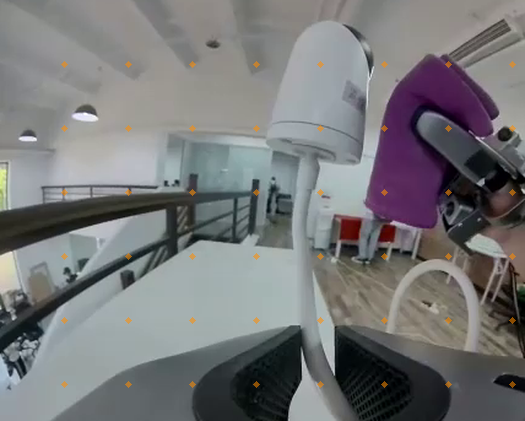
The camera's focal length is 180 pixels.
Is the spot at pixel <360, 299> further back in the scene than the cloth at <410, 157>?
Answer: Yes.
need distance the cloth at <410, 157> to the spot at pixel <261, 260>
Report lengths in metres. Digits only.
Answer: 0.79
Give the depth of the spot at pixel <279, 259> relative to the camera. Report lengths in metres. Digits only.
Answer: 0.88
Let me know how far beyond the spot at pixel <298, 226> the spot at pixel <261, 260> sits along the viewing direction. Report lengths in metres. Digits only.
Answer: 0.71
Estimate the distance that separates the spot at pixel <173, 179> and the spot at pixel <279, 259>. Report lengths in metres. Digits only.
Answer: 5.72
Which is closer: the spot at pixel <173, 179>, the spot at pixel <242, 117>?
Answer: spot at pixel <242, 117>
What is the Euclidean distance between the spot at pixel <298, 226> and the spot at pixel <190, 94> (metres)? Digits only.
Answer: 5.05
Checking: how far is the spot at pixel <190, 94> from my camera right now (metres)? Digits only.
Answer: 4.08
